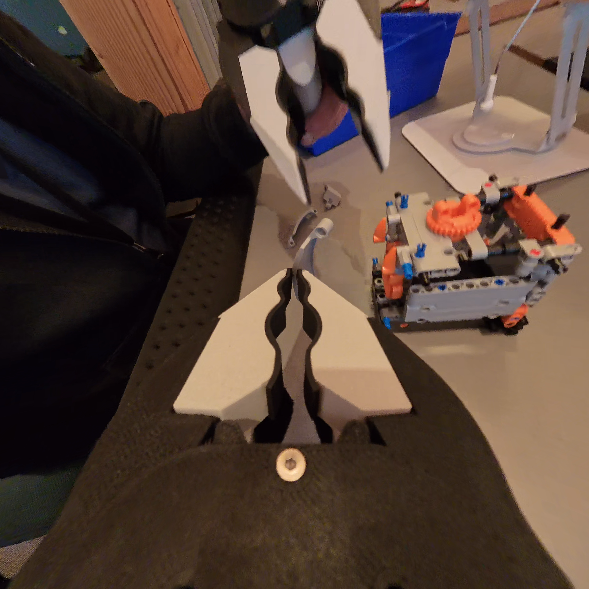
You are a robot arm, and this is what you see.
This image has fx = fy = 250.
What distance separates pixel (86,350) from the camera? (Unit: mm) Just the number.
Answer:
250
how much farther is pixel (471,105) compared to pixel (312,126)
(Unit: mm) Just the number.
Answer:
189
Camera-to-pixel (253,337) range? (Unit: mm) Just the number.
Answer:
85
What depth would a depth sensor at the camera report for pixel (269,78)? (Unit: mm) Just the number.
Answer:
153
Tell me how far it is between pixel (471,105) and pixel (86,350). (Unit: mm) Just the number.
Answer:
643
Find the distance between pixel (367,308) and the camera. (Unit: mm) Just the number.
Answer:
248
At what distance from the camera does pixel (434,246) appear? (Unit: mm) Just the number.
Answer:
152
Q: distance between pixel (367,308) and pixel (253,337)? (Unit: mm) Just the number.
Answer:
185
